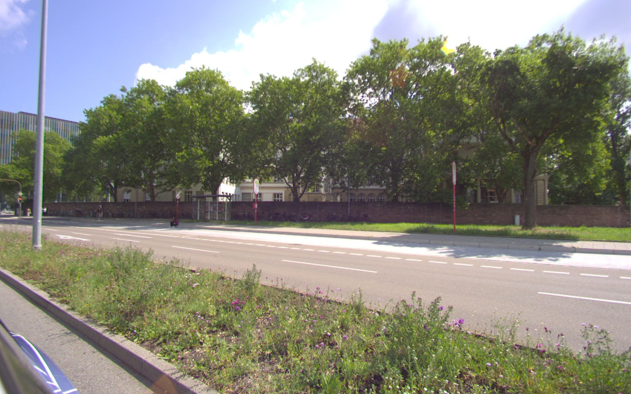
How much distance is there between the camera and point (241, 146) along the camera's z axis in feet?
107

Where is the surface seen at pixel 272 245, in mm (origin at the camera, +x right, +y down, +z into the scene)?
(-1944, 2110, 15159)

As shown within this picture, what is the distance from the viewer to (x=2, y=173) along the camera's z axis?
5577 centimetres

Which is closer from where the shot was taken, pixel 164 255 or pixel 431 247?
pixel 164 255

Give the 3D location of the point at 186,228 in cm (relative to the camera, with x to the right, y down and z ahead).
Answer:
(-1042, 248, 2685)

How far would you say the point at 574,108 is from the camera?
15.5 meters

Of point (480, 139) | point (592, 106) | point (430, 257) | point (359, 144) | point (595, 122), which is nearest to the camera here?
point (430, 257)

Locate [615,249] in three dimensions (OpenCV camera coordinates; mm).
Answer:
(9593, 1640, 10961)

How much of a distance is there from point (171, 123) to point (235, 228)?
1814 cm

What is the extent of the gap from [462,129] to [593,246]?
97.9 ft

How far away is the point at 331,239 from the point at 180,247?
303 inches

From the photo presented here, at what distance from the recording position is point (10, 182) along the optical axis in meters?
53.6

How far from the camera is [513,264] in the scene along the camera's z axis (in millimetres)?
9583

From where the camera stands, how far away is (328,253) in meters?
12.0

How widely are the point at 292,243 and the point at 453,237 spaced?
7.71m

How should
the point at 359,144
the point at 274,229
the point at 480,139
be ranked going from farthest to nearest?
the point at 480,139, the point at 359,144, the point at 274,229

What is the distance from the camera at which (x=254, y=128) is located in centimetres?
3437

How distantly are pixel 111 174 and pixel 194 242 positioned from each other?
119 feet

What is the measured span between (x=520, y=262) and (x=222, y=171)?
115 feet

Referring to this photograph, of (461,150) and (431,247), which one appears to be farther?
(461,150)

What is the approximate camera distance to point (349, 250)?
1319cm

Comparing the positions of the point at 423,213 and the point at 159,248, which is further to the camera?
the point at 423,213

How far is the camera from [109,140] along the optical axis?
36.9 meters
